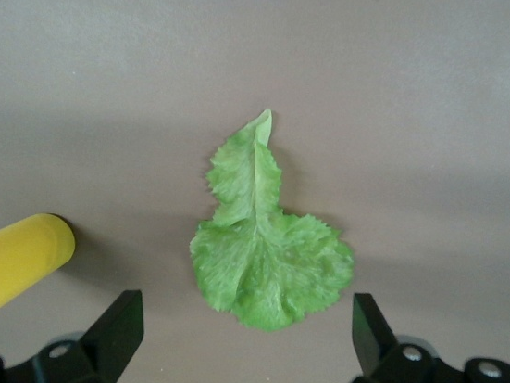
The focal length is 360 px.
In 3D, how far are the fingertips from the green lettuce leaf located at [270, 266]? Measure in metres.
Roughly 0.113 m.
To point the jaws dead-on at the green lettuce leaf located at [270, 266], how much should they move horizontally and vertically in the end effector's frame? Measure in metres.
Right by 0.009 m, down by 0.027 m.
